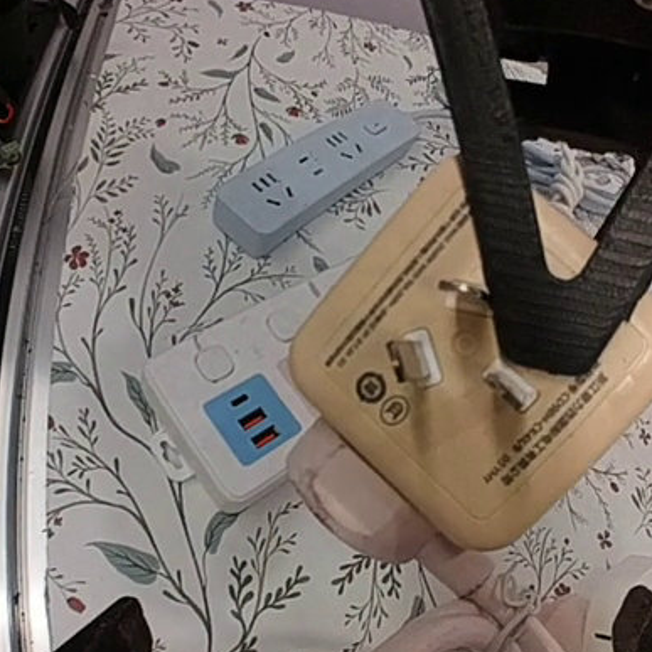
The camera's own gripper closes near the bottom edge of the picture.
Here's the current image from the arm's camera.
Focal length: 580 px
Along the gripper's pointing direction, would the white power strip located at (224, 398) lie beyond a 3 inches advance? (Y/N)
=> Y
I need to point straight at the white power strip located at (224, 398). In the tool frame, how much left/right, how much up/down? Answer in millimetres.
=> 67 millimetres left / 43 millimetres down
